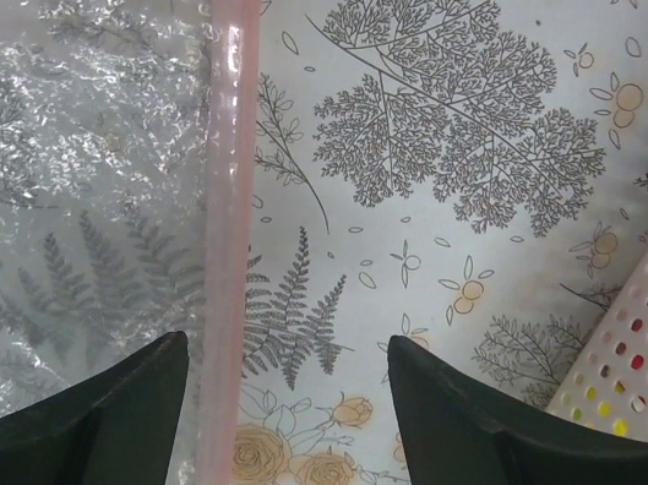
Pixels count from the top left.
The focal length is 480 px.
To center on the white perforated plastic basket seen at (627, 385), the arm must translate right.
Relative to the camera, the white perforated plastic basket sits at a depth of 17.9 centimeters.
